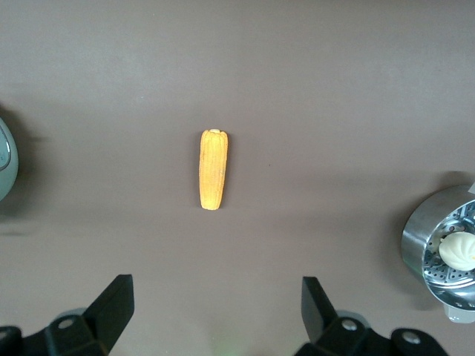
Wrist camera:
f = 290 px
Width across the yellow corn cob, please. Give it in m.
Answer:
0.049 m
How big is the yellow corn cob along its longest side in m?
Answer:
0.154 m
